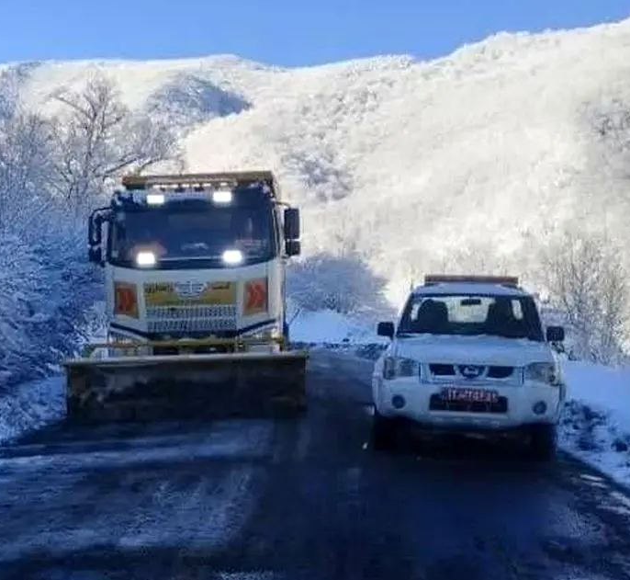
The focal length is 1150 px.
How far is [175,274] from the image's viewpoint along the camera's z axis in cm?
1600

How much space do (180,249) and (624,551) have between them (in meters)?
9.38

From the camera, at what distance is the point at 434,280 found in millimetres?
15605

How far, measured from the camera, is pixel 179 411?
614 inches

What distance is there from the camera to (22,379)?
20.4m

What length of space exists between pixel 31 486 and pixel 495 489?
424 cm

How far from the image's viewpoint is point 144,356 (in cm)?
1609

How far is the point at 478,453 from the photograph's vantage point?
42.5 feet

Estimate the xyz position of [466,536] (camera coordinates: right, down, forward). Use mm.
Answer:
(1099, 1790, 8494)

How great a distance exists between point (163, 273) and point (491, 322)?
4821 millimetres

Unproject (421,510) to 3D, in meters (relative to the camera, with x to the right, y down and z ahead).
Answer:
(0.86, 1.78, 9.39)

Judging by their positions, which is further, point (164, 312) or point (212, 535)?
point (164, 312)

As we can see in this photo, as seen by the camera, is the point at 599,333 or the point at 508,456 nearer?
the point at 508,456

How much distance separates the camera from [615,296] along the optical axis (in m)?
70.1

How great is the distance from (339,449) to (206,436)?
2.04m

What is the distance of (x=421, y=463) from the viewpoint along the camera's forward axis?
11942 millimetres

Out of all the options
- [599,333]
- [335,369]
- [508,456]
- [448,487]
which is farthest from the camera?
[599,333]

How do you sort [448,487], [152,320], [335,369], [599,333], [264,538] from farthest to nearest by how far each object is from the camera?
[599,333] > [335,369] > [152,320] > [448,487] > [264,538]

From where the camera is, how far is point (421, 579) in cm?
718

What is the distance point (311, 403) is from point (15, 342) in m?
4.91

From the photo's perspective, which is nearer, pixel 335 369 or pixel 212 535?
pixel 212 535

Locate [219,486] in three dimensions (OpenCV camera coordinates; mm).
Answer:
(-869, 1778, 10363)

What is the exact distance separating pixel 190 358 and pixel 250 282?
1.52 m
